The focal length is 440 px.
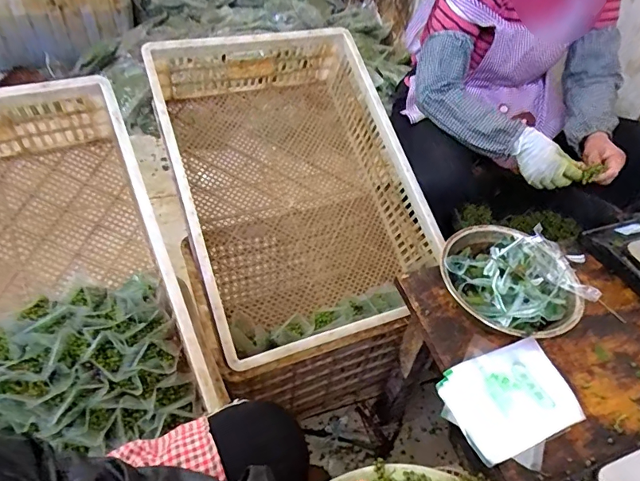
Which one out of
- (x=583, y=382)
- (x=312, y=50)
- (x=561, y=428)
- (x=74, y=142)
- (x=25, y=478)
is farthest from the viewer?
(x=312, y=50)

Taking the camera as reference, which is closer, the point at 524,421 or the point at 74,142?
the point at 524,421

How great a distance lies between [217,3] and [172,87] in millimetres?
1377

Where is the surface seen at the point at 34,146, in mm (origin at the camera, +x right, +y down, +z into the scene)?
(-523, -173, 811)

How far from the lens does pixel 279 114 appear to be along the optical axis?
1.11 m

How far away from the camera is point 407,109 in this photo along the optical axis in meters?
1.04

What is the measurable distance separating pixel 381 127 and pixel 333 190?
0.593 ft

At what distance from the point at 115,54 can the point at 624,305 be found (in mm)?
1964

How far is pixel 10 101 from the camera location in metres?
0.70

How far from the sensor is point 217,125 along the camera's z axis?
1.04 metres

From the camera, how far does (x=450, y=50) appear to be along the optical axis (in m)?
0.87

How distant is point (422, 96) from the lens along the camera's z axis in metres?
0.89

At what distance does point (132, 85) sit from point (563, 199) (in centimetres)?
153.5

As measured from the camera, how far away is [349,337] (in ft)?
2.46

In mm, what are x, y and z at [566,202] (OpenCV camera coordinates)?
(618, -95, 1110)

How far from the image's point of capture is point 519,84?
1025 millimetres

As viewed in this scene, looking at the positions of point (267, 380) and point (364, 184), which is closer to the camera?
point (267, 380)

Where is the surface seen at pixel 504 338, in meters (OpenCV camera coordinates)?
(0.252, 0.134, 0.604)

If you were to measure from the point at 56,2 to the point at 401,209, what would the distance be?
1.42m

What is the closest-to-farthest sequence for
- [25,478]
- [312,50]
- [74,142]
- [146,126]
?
[25,478] → [74,142] → [312,50] → [146,126]

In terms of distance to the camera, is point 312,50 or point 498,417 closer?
point 498,417

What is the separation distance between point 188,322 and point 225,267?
11.44 inches

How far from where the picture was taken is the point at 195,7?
2098mm
